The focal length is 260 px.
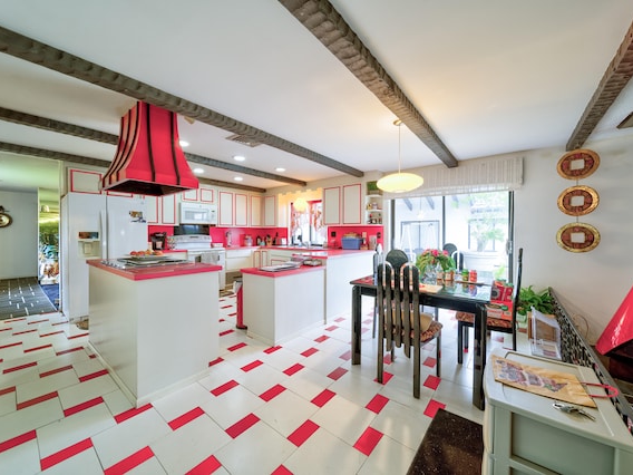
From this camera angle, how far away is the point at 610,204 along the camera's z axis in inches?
126

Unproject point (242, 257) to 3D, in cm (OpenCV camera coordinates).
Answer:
(-174, 45, 608)

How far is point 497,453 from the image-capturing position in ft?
3.01

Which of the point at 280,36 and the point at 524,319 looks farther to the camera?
the point at 524,319

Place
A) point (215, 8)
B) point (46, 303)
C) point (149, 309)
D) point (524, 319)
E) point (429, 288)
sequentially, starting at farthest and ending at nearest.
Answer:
point (46, 303) → point (524, 319) → point (429, 288) → point (149, 309) → point (215, 8)

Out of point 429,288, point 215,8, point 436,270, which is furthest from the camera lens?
point 436,270

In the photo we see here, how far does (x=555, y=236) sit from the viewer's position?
3542 millimetres

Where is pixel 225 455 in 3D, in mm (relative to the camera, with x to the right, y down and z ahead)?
(-513, 1228, 1468)

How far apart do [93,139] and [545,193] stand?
581 centimetres

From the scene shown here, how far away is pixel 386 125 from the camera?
113 inches

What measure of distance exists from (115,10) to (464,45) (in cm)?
198

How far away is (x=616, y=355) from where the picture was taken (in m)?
2.51

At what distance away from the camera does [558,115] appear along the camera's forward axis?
258cm

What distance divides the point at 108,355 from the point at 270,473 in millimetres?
1910

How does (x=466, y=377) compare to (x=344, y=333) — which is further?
(x=344, y=333)

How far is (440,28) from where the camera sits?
4.84ft

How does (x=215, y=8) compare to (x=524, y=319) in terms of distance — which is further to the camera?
(x=524, y=319)

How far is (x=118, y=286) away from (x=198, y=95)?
68.0 inches

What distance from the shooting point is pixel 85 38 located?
5.09 feet

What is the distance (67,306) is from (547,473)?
5222mm

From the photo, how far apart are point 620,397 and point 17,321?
6016 millimetres

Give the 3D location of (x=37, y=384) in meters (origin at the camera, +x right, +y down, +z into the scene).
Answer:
(-2.29, 1.20, 2.13)

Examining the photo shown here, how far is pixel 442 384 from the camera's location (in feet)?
7.13
